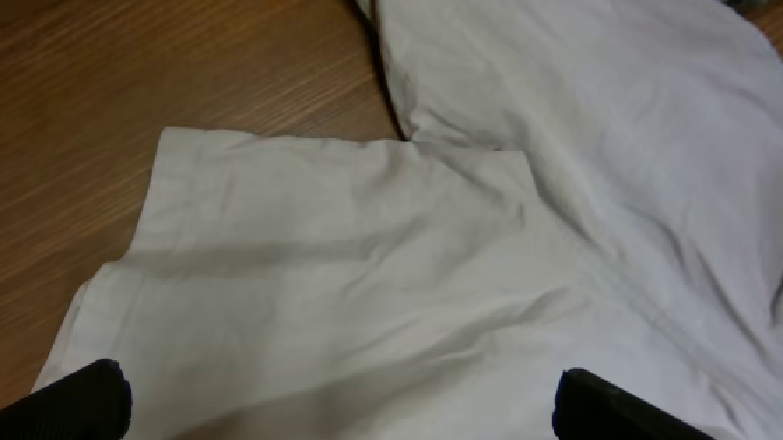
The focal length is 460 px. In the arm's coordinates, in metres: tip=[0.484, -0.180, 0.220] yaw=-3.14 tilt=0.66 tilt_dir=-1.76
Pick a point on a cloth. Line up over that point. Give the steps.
Cloth: at (355, 299)
Going straight down, the gripper lands at: (292, 333)
Error right in the picture ≈ 0.044 m
Error up in the picture ≈ 0.024 m
Picture right, in the arm's axes = (cos(yaw), sin(yaw)) = (cos(-3.14), sin(-3.14)) = (-1.000, -0.002)
Picture up, in the arm's axes = (-sin(yaw), cos(yaw)) = (0.002, -1.000)
Move = error right × picture right + error up × picture up = 0.044 × (-1.000, -0.002) + 0.024 × (0.002, -1.000) = (-0.044, -0.024) m
Goal = tip + move = (0.484, -0.180) + (-0.044, -0.024) = (0.440, -0.204) m
Distance to move = √((-0.044)² + (-0.024)²) = 0.050 m
Already lined up (within 0.02 m)? 0.050 ≥ 0.02, so no
